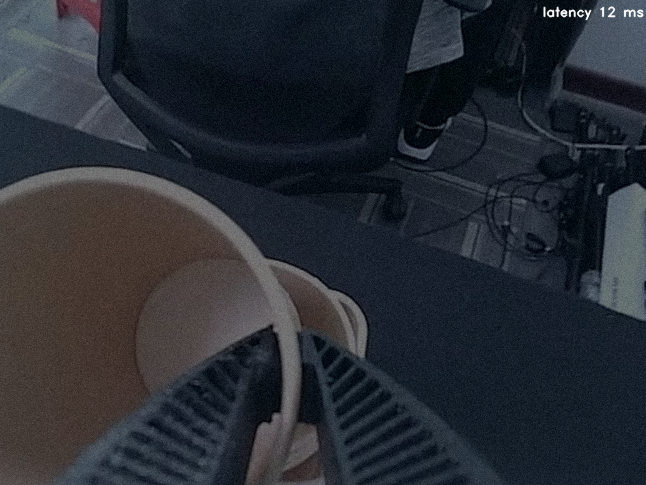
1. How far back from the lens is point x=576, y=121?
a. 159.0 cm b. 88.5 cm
a
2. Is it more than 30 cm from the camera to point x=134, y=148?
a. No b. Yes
b
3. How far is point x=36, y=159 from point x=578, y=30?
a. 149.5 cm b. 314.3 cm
a
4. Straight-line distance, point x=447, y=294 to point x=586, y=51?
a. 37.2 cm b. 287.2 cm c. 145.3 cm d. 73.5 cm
c
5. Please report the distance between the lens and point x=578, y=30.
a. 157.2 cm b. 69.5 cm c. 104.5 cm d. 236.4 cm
a
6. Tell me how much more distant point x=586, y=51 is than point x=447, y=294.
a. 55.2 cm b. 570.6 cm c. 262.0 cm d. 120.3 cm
d
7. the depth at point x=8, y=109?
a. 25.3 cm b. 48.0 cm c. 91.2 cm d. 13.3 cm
b
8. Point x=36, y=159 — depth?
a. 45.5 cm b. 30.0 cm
a
